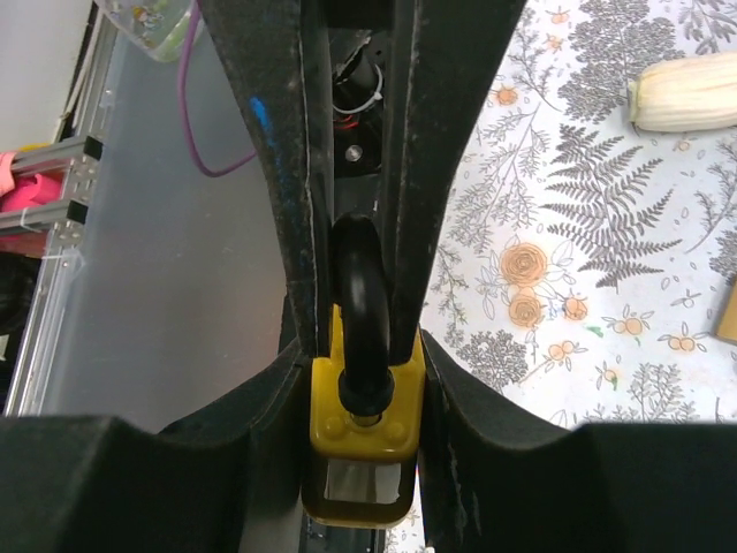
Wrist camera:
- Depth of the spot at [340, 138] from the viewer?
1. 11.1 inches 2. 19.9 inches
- 2
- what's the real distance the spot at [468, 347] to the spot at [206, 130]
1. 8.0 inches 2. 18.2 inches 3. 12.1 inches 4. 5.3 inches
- 2
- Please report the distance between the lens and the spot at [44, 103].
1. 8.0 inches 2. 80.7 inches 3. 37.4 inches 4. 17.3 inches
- 2
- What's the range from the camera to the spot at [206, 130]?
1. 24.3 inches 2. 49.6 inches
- 1
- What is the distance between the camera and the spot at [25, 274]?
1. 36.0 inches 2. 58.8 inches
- 1
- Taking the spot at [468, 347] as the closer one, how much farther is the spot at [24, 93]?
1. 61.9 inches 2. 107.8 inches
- 1
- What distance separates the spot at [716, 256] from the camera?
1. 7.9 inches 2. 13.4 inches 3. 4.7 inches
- 2
